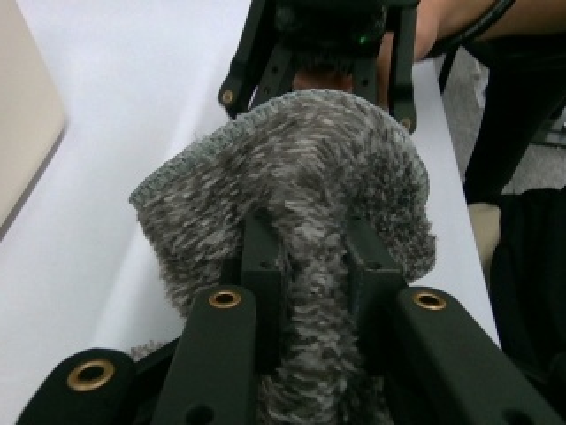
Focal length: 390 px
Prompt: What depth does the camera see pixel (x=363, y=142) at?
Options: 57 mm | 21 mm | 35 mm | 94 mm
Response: 94 mm

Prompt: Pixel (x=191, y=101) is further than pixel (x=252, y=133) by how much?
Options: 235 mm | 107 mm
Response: 235 mm

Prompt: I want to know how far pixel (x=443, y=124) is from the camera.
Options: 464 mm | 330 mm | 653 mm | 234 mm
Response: 330 mm

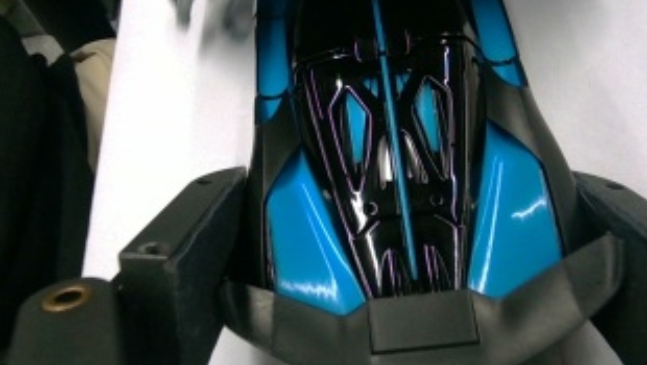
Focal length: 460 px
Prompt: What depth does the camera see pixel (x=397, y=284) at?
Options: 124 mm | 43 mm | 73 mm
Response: 73 mm

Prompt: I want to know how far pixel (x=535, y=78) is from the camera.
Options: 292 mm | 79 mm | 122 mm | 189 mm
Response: 122 mm

